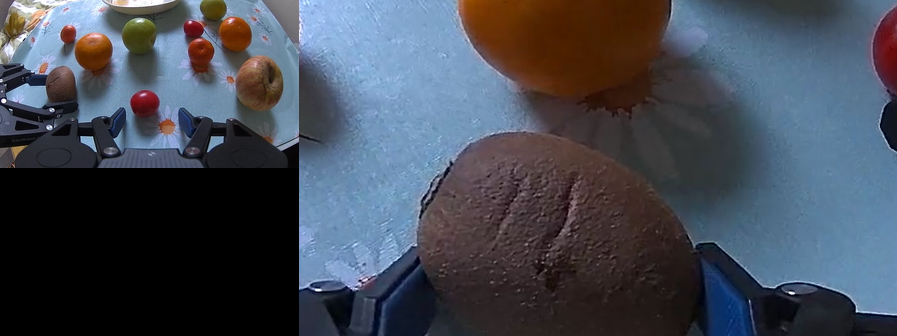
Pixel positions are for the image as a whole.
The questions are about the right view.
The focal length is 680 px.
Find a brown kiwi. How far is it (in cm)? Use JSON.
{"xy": [562, 251], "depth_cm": 12.8}
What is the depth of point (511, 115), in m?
0.195
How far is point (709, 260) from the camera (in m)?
0.130
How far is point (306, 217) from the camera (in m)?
0.176
